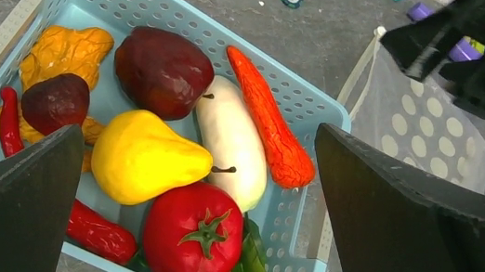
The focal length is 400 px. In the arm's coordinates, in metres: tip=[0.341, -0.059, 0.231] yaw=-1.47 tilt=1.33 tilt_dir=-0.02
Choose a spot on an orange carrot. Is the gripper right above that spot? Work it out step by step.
Orange carrot: at (289, 161)
Going straight down, the gripper lands at: (83, 204)
Gap right in the image ≈ 0.161 m
Gap up in the image ≈ 0.036 m
Image right, in the arm's axes = (cos(yaw), sin(yaw)) = (cos(-1.47), sin(-1.47)) = (0.101, -0.995)
Image up, in the arm's axes = (-sin(yaw), cos(yaw)) = (0.995, 0.101)
Move = gap right × image right + gap up × image up = 0.161 × (0.101, -0.995) + 0.036 × (0.995, 0.101) = (0.052, -0.157) m
Target = tip + move = (0.341, -0.059) + (0.052, -0.157) = (0.393, -0.216) m
Length of the move = √(0.052² + (-0.157)²) = 0.165 m
Lined up (within 0.02 m)? 0.165 ≥ 0.02, so no
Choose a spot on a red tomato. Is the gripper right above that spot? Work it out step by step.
Red tomato: at (193, 221)
Going straight down, the gripper lands at: (83, 204)
Gap right in the image ≈ 0.070 m
Gap up in the image ≈ -0.016 m
Image right, in the arm's axes = (cos(yaw), sin(yaw)) = (cos(-1.47), sin(-1.47)) = (0.101, -0.995)
Image up, in the arm's axes = (-sin(yaw), cos(yaw)) = (0.995, 0.101)
Move = gap right × image right + gap up × image up = 0.070 × (0.101, -0.995) + (-0.016) × (0.995, 0.101) = (-0.009, -0.071) m
Target = tip + move = (0.341, -0.059) + (-0.009, -0.071) = (0.332, -0.130) m
Length of the move = √((-0.009)² + (-0.071)²) = 0.072 m
Lined up (within 0.02 m)? 0.072 ≥ 0.02, so no
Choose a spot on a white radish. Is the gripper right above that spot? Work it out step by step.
White radish: at (229, 133)
Going straight down, the gripper lands at: (83, 204)
Gap right in the image ≈ 0.110 m
Gap up in the image ≈ 0.060 m
Image right, in the arm's axes = (cos(yaw), sin(yaw)) = (cos(-1.47), sin(-1.47)) = (0.101, -0.995)
Image up, in the arm's axes = (-sin(yaw), cos(yaw)) = (0.995, 0.101)
Move = gap right × image right + gap up × image up = 0.110 × (0.101, -0.995) + 0.060 × (0.995, 0.101) = (0.071, -0.103) m
Target = tip + move = (0.341, -0.059) + (0.071, -0.103) = (0.412, -0.162) m
Length of the move = √(0.071² + (-0.103)²) = 0.125 m
Lined up (within 0.02 m)? 0.125 ≥ 0.02, so no
